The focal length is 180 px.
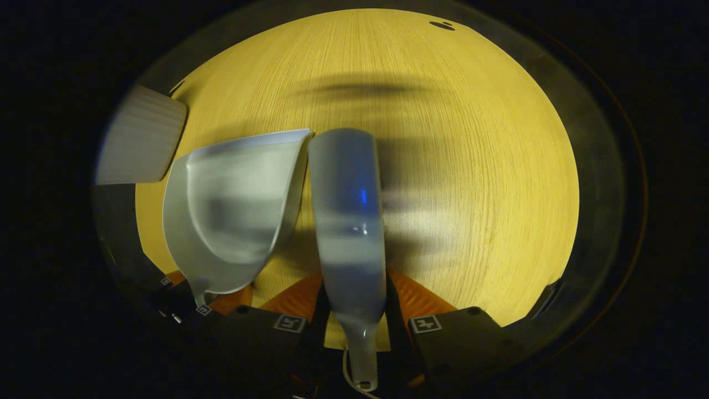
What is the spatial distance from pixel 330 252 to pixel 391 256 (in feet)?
0.213

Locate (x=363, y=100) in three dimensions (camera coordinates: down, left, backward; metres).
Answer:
(-0.106, -0.007, -0.135)

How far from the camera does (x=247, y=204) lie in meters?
0.153

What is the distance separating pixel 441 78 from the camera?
4.91 inches

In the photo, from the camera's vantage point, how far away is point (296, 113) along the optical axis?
0.141 m

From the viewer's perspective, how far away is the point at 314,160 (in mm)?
98

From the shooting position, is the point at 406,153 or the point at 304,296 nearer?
the point at 304,296

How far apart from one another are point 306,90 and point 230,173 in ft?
0.407

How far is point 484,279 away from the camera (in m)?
0.131

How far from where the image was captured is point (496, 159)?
0.124 m

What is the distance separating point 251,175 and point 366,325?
0.566 feet

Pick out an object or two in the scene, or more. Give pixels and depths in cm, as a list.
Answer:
- broom (349, 221): 9.3 cm

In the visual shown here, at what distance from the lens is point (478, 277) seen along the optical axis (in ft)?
0.431

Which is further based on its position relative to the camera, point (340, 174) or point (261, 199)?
point (261, 199)

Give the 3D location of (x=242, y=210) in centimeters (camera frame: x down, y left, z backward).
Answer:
(0.8, 11.4, -15.4)

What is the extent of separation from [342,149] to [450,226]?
0.110 metres

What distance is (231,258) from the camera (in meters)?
0.151
